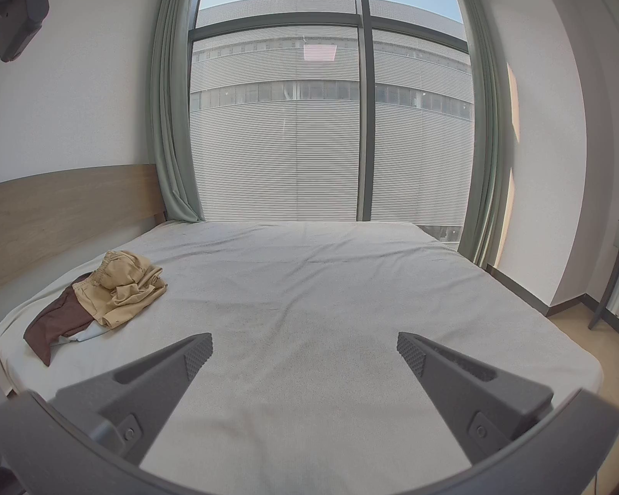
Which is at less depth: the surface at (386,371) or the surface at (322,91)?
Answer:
The surface at (386,371)
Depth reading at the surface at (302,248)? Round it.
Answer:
1.0 m
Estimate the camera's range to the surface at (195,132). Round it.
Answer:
1.3 m
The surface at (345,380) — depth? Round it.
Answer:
0.3 m
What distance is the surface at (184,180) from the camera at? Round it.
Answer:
1.3 m
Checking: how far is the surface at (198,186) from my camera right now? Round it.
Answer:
1.5 m
